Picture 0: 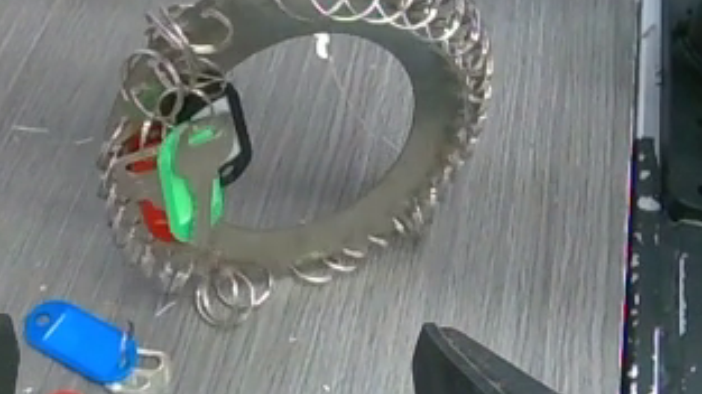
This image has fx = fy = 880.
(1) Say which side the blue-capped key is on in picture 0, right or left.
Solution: left
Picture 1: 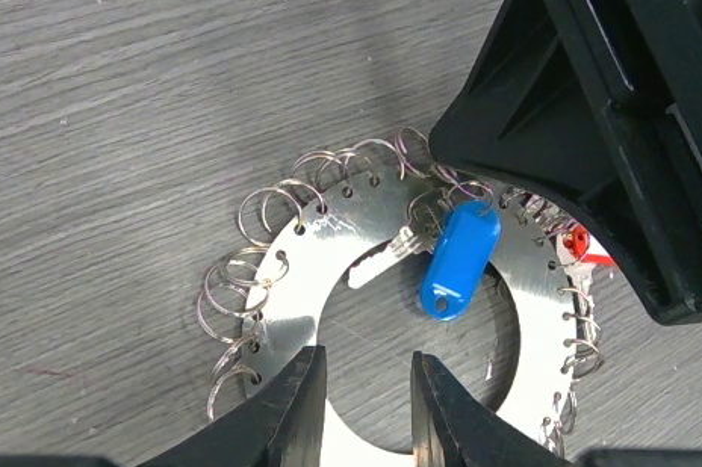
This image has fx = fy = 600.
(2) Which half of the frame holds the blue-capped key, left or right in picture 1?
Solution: right
